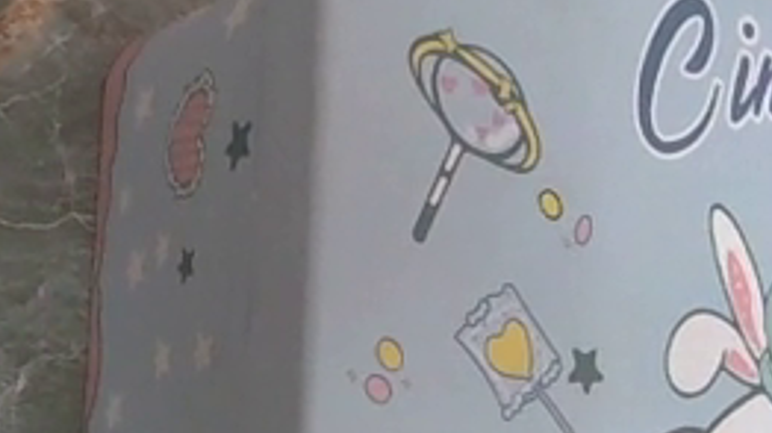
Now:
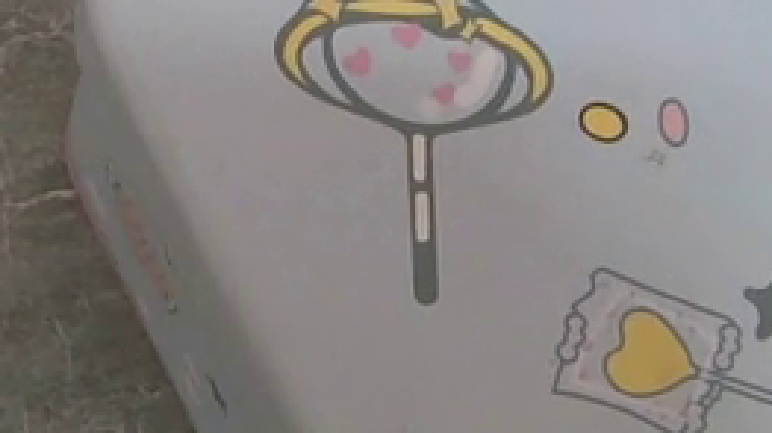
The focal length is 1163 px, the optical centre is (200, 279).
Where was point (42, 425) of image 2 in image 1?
out of view
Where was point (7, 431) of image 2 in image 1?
out of view
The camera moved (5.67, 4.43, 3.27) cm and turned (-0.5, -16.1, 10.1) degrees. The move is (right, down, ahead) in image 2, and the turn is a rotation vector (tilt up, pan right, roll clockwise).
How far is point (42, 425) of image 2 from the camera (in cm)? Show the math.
Same point in image 1: out of view, so can't triangulate
Depth by eye ≈ 15.9 cm
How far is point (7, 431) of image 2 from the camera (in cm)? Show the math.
Same point in image 1: out of view, so can't triangulate
Depth by eye ≈ 15.8 cm
